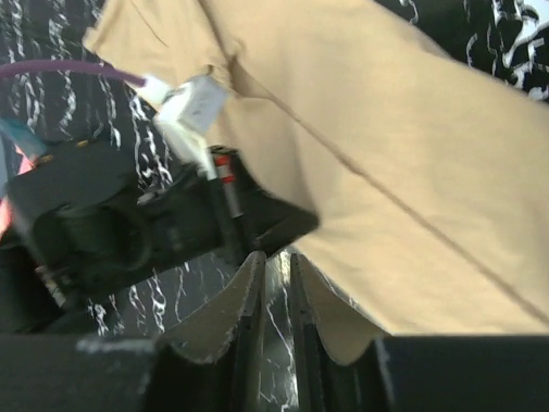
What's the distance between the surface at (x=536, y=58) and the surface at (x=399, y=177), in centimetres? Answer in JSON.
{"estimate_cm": 13.1}
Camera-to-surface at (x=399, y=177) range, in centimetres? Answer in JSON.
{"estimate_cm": 36.0}
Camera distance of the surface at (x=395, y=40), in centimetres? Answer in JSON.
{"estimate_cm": 34.9}
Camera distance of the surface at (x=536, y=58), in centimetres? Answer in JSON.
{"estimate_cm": 29.7}
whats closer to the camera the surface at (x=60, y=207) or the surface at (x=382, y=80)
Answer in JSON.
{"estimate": "surface at (x=60, y=207)"}
